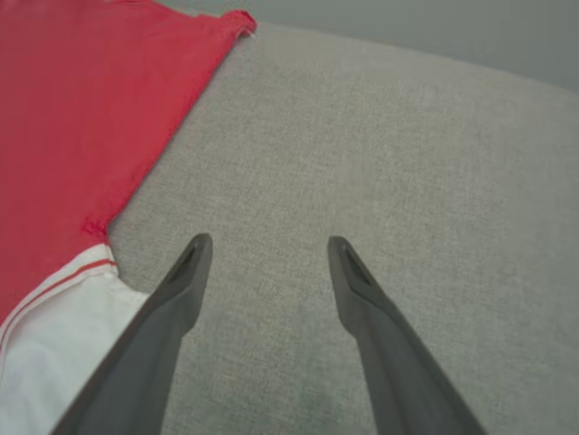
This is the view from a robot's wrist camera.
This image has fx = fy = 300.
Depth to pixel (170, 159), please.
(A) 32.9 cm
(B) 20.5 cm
(B) 20.5 cm
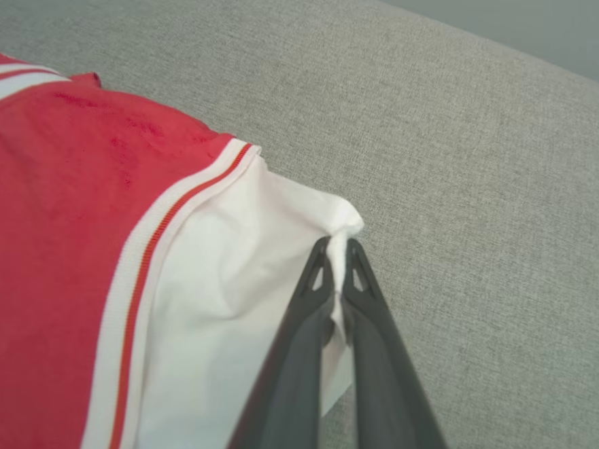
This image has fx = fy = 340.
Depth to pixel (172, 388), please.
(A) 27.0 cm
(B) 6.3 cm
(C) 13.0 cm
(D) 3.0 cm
(C) 13.0 cm
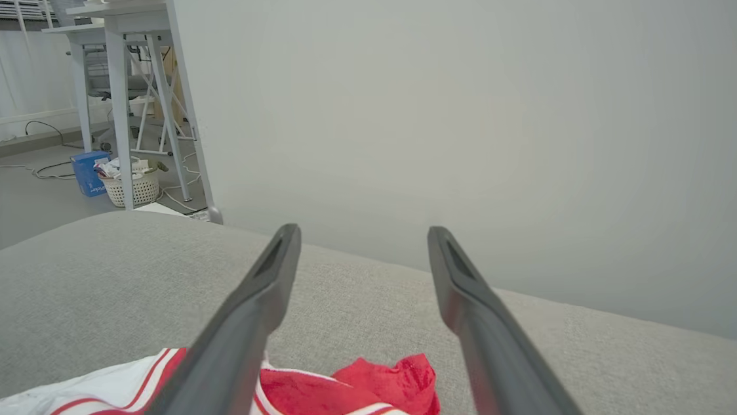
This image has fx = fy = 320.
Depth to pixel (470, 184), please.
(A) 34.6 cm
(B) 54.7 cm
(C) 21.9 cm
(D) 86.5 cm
(B) 54.7 cm
